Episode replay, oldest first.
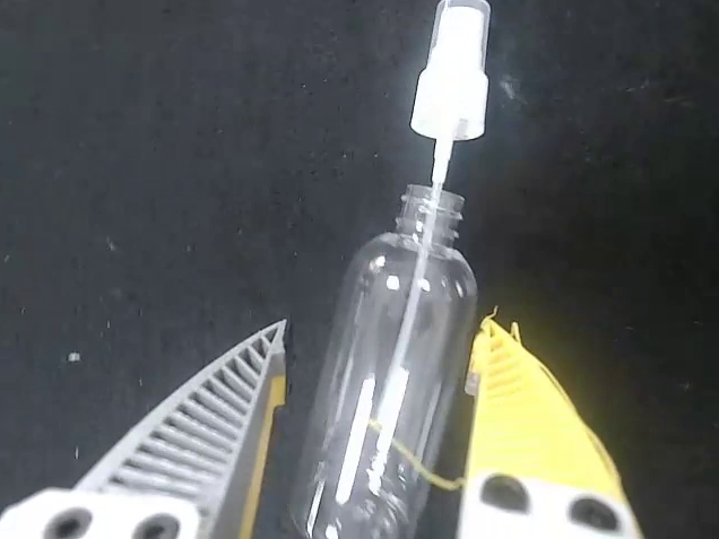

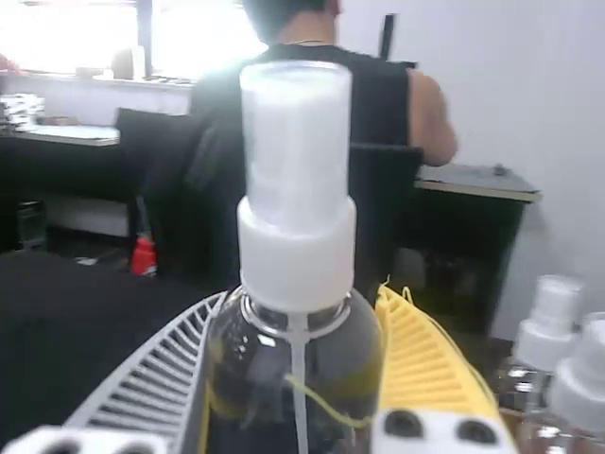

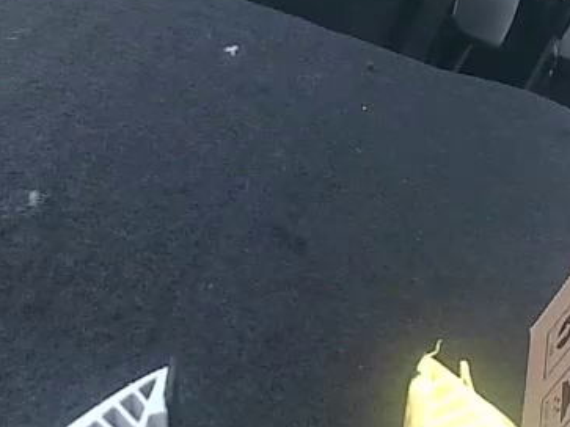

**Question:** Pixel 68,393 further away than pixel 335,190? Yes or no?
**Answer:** no

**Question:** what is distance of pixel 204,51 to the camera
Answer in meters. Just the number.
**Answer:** 0.478

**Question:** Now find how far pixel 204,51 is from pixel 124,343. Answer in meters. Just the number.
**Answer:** 0.248

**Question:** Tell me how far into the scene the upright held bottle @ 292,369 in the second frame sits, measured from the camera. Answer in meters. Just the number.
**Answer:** 0.094

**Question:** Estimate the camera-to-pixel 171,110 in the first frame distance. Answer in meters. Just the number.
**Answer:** 0.214

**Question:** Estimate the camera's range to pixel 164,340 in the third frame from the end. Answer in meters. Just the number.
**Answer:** 0.215

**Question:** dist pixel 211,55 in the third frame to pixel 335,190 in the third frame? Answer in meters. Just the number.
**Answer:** 0.140

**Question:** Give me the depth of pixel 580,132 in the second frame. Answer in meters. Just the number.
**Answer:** 1.672

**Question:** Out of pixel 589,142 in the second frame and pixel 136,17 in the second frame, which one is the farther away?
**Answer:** pixel 136,17 in the second frame

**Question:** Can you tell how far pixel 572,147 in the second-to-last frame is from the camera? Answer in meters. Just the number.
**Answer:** 1.688

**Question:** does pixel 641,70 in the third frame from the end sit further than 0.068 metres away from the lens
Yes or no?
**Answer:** yes

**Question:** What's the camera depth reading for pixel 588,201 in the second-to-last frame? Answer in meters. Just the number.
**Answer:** 1.602

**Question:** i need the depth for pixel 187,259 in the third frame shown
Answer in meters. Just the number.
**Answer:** 0.333

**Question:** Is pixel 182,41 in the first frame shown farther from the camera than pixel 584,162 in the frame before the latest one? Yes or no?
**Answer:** no

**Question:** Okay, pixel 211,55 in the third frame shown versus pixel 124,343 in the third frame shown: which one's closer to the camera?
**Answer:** pixel 124,343 in the third frame shown

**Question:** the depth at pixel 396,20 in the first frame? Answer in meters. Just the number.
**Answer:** 0.186

